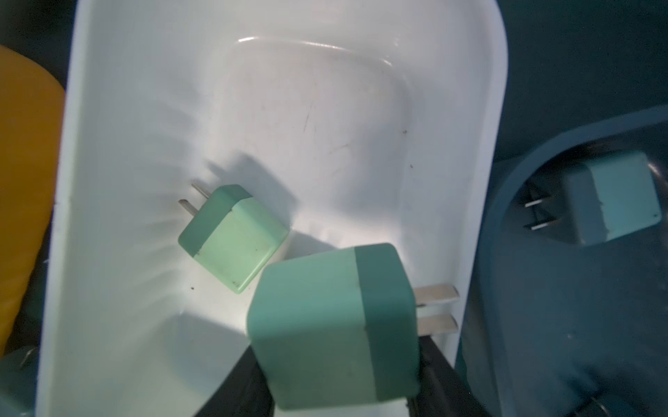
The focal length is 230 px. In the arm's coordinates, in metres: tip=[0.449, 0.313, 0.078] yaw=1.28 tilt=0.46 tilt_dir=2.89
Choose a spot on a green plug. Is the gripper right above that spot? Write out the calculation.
Green plug: pixel (325, 325)
Spot straight below the gripper: (345, 334)
Error right in the picture ≈ -0.007 m
Error up in the picture ≈ 0.018 m
Picture right, in the arm's axes = (cos(yaw), sin(yaw)) = (cos(1.28), sin(1.28)) = (0.287, 0.958)
Picture up, in the arm's axes = (-sin(yaw), cos(yaw)) = (-0.958, 0.287)
Move = error right * picture right + error up * picture up = -0.007 * (0.287, 0.958) + 0.018 * (-0.958, 0.287) = (-0.019, -0.002) m
Goal = tip + move = (0.449, 0.313) + (-0.019, -0.002) = (0.430, 0.311) m
Length of the move = sqrt((-0.019)^2 + (-0.002)^2) = 0.019 m
Lined up (within 0.02 m)? 0.019 < 0.02, so yes
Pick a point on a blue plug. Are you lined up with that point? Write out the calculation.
Blue plug: pixel (610, 199)
Spot straight below the gripper: (345, 334)
Error right in the picture ≈ 0.140 m
Error up in the picture ≈ 0.052 m
Picture right, in the arm's axes = (cos(yaw), sin(yaw)) = (cos(1.28), sin(1.28)) = (0.287, 0.958)
Picture up, in the arm's axes = (-sin(yaw), cos(yaw)) = (-0.958, 0.287)
Move = error right * picture right + error up * picture up = 0.140 * (0.287, 0.958) + 0.052 * (-0.958, 0.287) = (-0.010, 0.149) m
Goal = tip + move = (0.449, 0.313) + (-0.010, 0.149) = (0.439, 0.462) m
Length of the move = sqrt((-0.010)^2 + 0.149^2) = 0.149 m
Lined up (within 0.02 m)? 0.149 >= 0.02, so no
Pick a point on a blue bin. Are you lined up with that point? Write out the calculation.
Blue bin: pixel (542, 325)
Spot straight below the gripper: (345, 334)
Error right in the picture ≈ 0.131 m
Error up in the picture ≈ -0.026 m, after correcting for the viewing angle (in raw pixels, the point is above the landing spot)
Picture right, in the arm's axes = (cos(yaw), sin(yaw)) = (cos(1.28), sin(1.28)) = (0.287, 0.958)
Picture up, in the arm's axes = (-sin(yaw), cos(yaw)) = (-0.958, 0.287)
Move = error right * picture right + error up * picture up = 0.131 * (0.287, 0.958) + (-0.026) * (-0.958, 0.287) = (0.063, 0.118) m
Goal = tip + move = (0.449, 0.313) + (0.063, 0.118) = (0.512, 0.431) m
Length of the move = sqrt(0.063^2 + 0.118^2) = 0.134 m
Lined up (within 0.02 m)? 0.134 >= 0.02, so no
